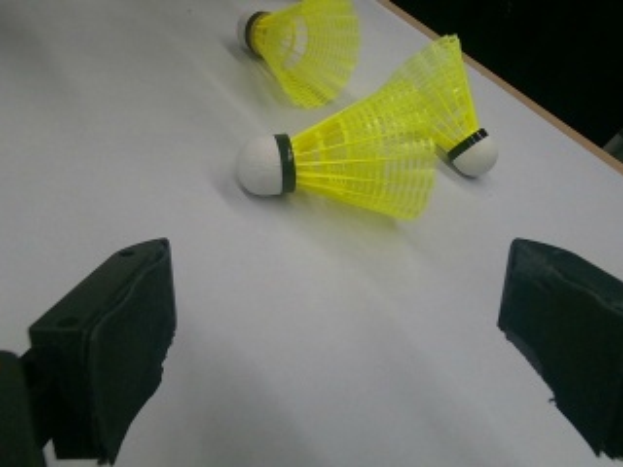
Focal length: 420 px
In this image, which is closer: the desk at pixel x=37, y=125 or the spot at x=154, y=267?
the spot at x=154, y=267
In this image, which is closer: the spot at x=187, y=201 or the spot at x=540, y=296?
the spot at x=540, y=296
In this image, which is closer: the spot at x=197, y=78 or the spot at x=542, y=84?
the spot at x=197, y=78
In this image, which is closer: the spot at x=224, y=395 or the spot at x=474, y=123?
the spot at x=224, y=395
Find the real distance, not the image one, between the desk at pixel x=37, y=125 and the spot at x=187, y=201. (in centimetres)
7.4 centimeters
